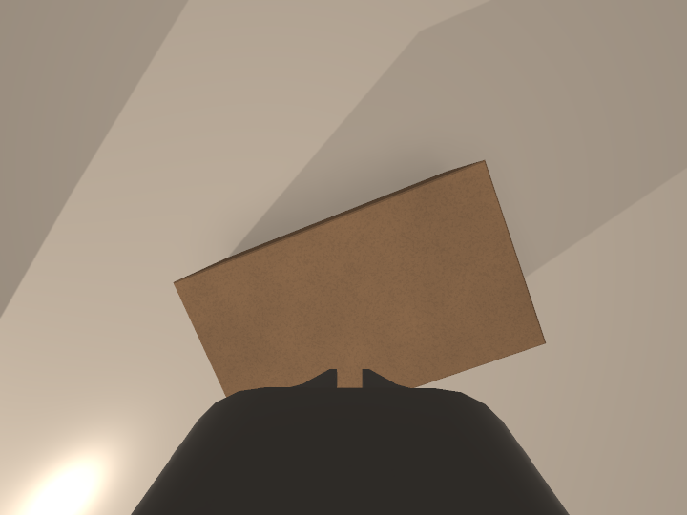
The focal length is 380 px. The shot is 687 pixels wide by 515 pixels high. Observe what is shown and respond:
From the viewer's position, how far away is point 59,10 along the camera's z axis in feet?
0.81

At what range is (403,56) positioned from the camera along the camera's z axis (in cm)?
24.1

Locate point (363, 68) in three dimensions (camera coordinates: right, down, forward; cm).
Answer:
(1.2, -12.0, 24.3)

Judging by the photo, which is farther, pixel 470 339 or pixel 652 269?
pixel 652 269

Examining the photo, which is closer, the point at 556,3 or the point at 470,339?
the point at 470,339

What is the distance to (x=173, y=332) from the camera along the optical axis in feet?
0.91

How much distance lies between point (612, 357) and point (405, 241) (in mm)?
193

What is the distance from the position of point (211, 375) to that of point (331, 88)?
21.6cm

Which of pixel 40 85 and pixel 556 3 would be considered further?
pixel 40 85

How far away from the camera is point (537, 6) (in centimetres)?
23.3

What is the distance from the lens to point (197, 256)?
26.7 centimetres

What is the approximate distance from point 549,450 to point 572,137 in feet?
0.71

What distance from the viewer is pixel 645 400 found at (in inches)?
10.56

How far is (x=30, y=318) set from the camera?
11.02 inches

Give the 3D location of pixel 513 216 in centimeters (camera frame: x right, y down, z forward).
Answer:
(11.2, -2.7, 25.3)

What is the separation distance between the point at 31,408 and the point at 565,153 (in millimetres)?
421

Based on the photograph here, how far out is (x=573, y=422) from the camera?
0.27m
